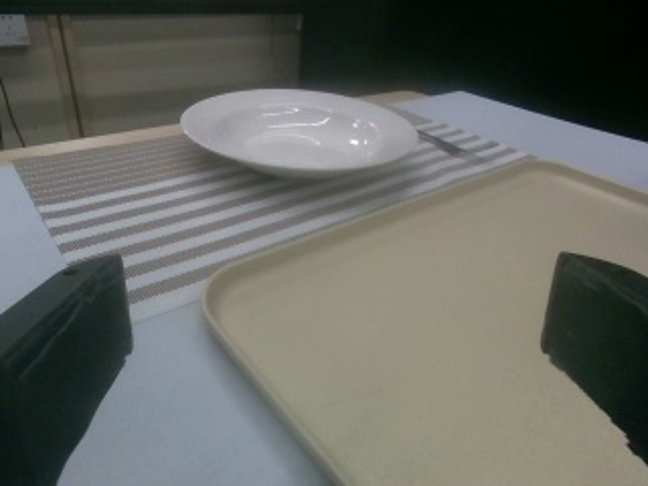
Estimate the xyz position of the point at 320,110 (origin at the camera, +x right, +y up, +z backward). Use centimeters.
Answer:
(-0.4, 14.1, -46.9)

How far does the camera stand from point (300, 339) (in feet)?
0.715

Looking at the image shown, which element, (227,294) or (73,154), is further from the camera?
(73,154)

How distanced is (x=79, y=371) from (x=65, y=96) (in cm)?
150.8

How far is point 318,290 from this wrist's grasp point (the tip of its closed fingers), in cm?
13.9

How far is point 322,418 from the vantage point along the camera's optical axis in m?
0.182

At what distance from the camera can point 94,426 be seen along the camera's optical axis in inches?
6.64

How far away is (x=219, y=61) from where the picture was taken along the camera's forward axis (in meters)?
1.585

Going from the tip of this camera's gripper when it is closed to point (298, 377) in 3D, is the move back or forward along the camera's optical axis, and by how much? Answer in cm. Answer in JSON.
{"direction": "forward", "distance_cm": 8.4}

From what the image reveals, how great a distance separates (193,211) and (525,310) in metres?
0.225

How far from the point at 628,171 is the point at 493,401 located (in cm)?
38.8

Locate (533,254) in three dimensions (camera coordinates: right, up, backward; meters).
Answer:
(0.142, -0.008, -0.311)

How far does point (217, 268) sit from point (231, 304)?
37 millimetres

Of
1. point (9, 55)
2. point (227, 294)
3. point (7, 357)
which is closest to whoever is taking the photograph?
point (7, 357)

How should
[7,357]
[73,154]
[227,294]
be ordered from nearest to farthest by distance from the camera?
[7,357], [227,294], [73,154]

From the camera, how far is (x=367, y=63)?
4.363 ft

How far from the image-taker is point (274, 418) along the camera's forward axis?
18.3cm

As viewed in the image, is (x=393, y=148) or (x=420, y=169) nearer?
(x=393, y=148)

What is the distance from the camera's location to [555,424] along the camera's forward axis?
0.195 m

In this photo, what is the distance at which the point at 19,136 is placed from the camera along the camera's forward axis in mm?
1240

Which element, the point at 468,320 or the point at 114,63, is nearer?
the point at 468,320

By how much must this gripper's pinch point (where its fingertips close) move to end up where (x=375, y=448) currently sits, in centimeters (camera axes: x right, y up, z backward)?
(1.9, -7.3, -6.0)

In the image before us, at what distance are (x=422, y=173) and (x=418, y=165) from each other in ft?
0.060

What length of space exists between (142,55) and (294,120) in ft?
3.919

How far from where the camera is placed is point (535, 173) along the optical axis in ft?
1.414

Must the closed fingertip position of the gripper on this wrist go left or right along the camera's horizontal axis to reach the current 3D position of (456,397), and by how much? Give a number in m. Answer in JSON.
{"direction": "right", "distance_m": 0.058}

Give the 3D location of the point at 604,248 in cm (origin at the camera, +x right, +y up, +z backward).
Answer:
(19.9, -0.4, -32.8)
